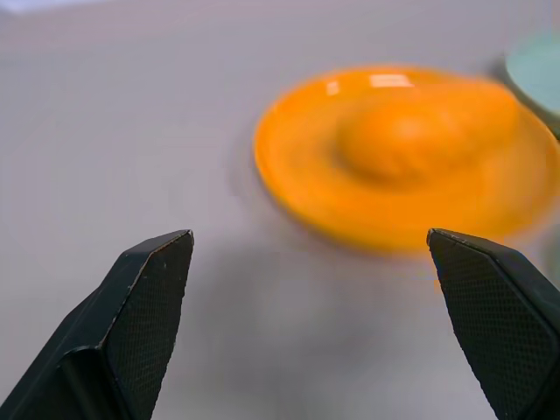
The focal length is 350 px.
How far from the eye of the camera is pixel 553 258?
7.03 inches

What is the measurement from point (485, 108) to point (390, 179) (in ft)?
0.235

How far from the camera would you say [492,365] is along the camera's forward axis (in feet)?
0.238

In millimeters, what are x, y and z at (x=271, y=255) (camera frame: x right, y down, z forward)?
(-5, 25, 196)

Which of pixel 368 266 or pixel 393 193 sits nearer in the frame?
pixel 368 266

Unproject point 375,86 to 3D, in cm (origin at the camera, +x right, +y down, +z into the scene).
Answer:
(8.2, -10.9, 29.6)

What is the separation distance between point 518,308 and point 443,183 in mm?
168

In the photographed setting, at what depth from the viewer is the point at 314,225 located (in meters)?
0.204

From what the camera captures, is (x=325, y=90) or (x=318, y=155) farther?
(x=325, y=90)

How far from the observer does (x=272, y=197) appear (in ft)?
0.757

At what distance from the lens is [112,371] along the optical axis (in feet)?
0.192

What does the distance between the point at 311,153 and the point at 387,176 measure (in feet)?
0.201

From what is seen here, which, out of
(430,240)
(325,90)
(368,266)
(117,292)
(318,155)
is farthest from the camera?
(325,90)

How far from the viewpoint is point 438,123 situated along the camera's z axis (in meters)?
0.200

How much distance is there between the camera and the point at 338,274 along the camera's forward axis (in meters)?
0.183

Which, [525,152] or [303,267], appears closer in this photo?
[303,267]

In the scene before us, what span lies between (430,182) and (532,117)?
0.309ft

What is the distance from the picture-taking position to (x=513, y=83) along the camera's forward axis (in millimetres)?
282

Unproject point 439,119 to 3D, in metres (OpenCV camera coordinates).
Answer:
(0.093, -0.054, 0.200)

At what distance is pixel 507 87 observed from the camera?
0.289 meters

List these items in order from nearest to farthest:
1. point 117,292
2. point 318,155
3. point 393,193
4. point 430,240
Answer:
point 117,292
point 430,240
point 393,193
point 318,155

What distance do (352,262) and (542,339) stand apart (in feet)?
0.426

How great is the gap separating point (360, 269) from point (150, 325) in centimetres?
13.2
